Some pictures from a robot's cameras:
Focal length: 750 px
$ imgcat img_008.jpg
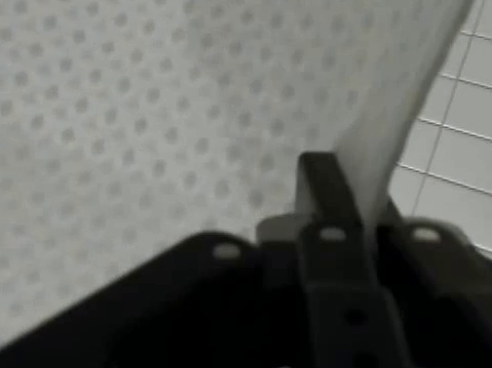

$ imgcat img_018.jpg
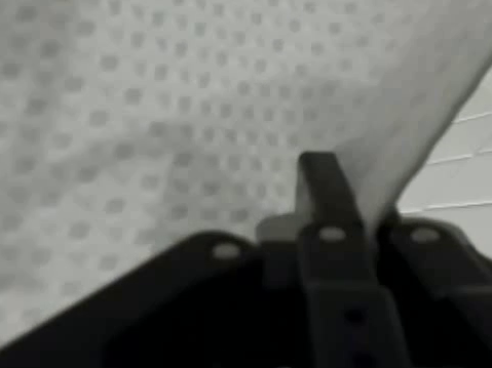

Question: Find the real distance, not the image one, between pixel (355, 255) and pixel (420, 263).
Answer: 11 mm

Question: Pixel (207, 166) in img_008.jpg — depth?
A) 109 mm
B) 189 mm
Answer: B

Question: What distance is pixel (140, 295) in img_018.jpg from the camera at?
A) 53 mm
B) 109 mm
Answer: B

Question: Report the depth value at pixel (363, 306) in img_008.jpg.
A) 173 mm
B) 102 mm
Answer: B

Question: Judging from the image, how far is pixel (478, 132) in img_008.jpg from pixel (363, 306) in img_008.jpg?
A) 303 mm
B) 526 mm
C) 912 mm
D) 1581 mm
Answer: C

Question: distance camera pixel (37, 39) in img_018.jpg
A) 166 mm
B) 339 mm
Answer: A

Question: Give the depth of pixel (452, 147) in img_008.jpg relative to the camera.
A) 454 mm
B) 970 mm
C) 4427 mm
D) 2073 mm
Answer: B

